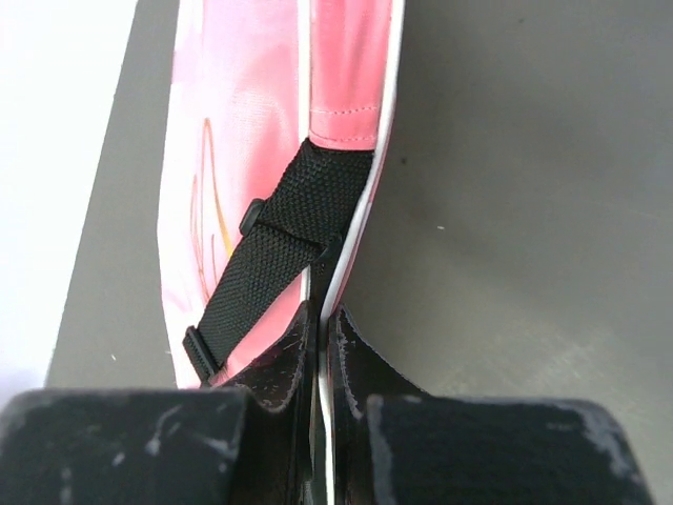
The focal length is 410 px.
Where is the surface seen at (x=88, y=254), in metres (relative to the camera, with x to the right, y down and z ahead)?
(-0.286, -0.002, 0.472)

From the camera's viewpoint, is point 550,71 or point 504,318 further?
point 504,318

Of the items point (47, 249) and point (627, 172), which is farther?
point (47, 249)

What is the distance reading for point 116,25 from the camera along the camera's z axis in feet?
1.225

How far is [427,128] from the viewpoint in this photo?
8.46 inches

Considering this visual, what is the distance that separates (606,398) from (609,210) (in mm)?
85

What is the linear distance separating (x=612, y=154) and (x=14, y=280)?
60.8cm

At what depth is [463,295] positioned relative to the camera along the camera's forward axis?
0.218 metres

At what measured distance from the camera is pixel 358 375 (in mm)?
85

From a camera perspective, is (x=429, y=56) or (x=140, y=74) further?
(x=140, y=74)

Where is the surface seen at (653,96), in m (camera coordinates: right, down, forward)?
(0.125, -0.063, 0.160)

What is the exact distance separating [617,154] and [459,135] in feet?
0.226

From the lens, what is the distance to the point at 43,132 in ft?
1.308

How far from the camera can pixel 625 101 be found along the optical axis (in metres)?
0.165

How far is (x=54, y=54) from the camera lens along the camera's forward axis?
0.359m

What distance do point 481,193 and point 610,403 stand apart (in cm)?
11.3

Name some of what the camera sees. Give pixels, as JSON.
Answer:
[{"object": "strap", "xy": [268, 264]}, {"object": "bag", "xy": [243, 158]}]

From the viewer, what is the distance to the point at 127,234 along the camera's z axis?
412mm
